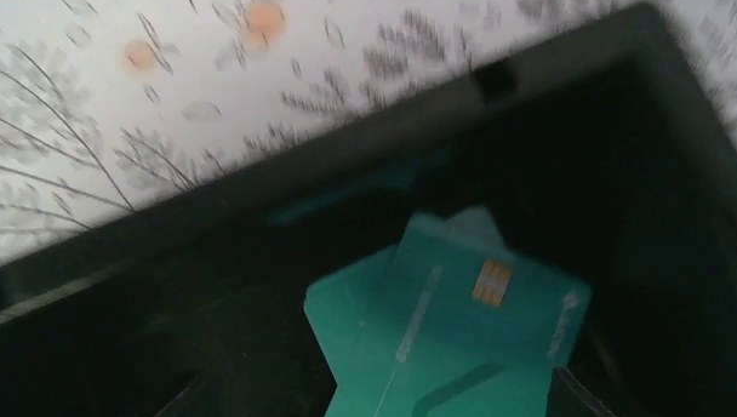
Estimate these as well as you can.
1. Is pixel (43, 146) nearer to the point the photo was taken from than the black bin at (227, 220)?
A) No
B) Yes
A
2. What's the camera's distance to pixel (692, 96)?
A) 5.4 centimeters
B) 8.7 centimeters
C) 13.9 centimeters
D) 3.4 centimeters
B
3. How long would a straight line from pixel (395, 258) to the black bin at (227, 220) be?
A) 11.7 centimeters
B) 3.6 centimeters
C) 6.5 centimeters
C
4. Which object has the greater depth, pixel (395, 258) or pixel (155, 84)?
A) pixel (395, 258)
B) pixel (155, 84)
B
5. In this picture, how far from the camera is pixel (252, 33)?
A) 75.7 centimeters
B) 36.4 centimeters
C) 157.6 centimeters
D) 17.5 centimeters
D
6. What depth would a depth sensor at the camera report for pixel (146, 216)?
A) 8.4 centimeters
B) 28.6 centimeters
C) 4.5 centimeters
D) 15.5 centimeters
A
